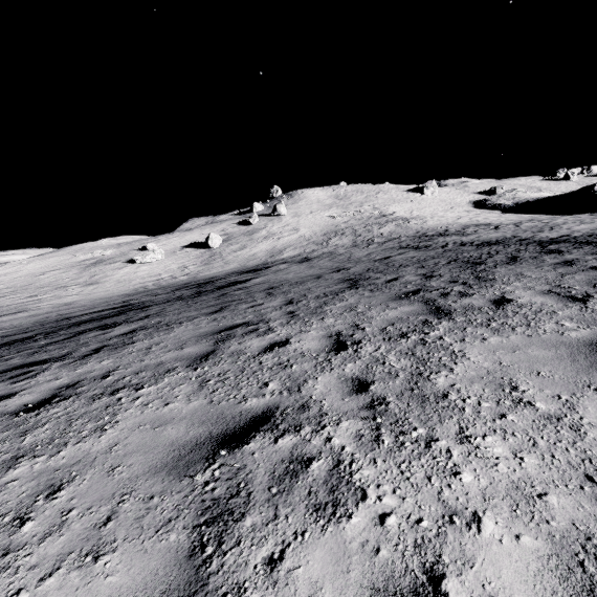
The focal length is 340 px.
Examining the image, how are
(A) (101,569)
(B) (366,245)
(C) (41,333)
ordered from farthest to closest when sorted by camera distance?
(B) (366,245) > (C) (41,333) > (A) (101,569)

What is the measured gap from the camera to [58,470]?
2.78 m

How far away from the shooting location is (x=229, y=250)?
45.0m

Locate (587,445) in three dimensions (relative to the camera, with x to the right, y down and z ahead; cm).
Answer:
(210, 107, 248)

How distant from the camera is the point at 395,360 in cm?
424

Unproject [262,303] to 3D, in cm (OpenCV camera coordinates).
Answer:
(-105, 14, 966)

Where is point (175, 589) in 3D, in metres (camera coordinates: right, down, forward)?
(-0.66, 1.56, 1.73)

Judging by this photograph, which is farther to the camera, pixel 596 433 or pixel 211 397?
pixel 211 397

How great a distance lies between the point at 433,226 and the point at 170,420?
39.4 metres

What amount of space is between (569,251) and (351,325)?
27.6ft

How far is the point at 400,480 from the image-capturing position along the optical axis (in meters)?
2.31

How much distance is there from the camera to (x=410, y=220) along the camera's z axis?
45960 millimetres

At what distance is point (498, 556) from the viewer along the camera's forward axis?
1.76 meters

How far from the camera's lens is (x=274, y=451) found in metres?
2.73

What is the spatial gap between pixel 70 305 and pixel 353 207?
5140 cm

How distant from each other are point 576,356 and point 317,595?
3716mm

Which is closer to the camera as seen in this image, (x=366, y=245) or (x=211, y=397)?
(x=211, y=397)

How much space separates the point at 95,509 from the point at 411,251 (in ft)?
62.5

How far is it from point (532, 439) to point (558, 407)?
1.86 feet

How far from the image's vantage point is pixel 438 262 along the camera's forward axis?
41.4ft

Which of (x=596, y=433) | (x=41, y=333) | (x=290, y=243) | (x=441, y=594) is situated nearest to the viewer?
(x=441, y=594)

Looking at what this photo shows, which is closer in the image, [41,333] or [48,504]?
[48,504]

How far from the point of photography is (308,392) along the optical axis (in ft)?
12.1
